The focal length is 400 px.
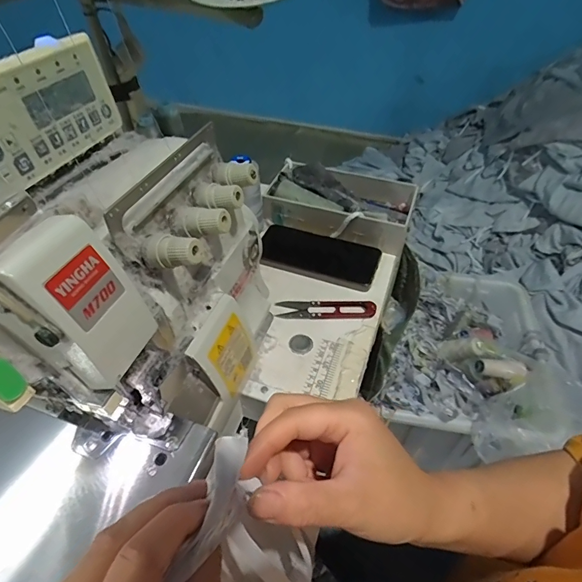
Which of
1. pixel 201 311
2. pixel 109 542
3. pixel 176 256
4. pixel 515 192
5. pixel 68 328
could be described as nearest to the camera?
pixel 109 542

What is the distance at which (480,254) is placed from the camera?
1.754 m

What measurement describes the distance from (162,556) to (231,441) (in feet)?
0.200

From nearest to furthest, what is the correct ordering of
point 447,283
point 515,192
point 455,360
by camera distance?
1. point 455,360
2. point 447,283
3. point 515,192

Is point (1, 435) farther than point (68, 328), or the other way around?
point (1, 435)

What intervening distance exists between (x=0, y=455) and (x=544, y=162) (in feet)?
6.741

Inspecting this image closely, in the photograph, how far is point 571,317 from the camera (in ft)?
4.528

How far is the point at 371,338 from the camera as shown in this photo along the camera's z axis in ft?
1.493

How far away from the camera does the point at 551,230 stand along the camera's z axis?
164.6cm

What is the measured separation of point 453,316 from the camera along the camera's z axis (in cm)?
113.2

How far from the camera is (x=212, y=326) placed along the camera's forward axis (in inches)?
13.04

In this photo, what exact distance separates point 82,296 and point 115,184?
0.120m

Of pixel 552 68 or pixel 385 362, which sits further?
pixel 552 68

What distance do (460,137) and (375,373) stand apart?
203.3 centimetres

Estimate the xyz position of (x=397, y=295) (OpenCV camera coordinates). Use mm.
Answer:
(182, 8, 674)

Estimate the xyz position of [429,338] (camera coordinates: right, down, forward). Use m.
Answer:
(0.354, 0.123, 1.014)

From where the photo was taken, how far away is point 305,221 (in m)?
0.572

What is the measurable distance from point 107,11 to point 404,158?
1.983m

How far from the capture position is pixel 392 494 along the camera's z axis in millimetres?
222

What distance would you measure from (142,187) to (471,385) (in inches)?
36.38

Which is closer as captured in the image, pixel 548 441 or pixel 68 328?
pixel 68 328

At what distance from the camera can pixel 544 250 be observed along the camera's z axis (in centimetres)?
168.4

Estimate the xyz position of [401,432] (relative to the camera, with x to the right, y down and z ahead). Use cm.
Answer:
(27.4, 35.3, 98.6)
